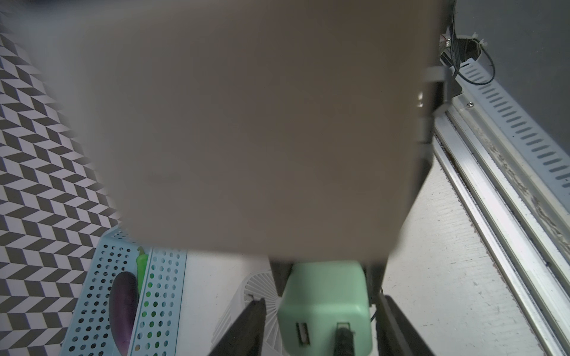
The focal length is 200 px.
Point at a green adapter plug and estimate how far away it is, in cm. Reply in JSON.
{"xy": [323, 304], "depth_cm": 7.9}
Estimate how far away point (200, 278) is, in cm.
39.8
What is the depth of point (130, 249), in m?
0.468
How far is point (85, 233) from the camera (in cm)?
42.3
